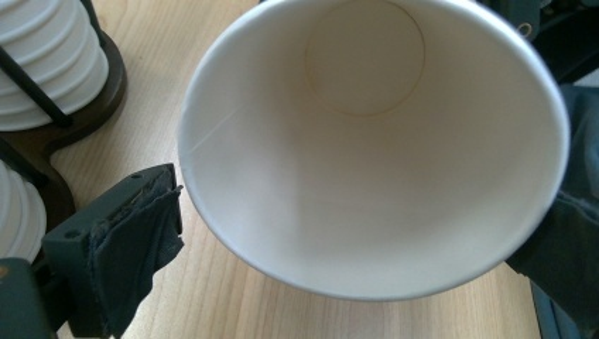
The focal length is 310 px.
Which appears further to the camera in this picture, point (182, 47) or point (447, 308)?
point (182, 47)

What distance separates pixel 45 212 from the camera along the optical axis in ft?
0.51

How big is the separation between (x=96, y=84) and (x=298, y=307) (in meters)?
0.18

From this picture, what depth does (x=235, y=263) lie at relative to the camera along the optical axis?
0.583 feet

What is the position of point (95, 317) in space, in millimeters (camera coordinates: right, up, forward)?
(-39, -29, 59)

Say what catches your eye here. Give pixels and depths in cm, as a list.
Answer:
- dark holder (86, 119): 18.3 cm

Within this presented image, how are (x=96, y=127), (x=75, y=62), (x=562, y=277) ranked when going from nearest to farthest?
(x=562, y=277) → (x=75, y=62) → (x=96, y=127)

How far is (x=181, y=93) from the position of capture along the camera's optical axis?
0.22m

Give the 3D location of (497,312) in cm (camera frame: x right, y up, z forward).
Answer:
(13.3, -9.6, 20.1)

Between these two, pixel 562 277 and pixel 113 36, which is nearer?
pixel 562 277

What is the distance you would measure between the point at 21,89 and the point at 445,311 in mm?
266

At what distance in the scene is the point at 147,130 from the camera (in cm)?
20.0

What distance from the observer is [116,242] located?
6.2 centimetres

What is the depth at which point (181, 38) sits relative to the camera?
0.785 feet

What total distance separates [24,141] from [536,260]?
0.756 feet

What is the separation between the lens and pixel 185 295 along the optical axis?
165mm

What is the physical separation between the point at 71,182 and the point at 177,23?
0.15 meters

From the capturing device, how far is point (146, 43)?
23.0cm
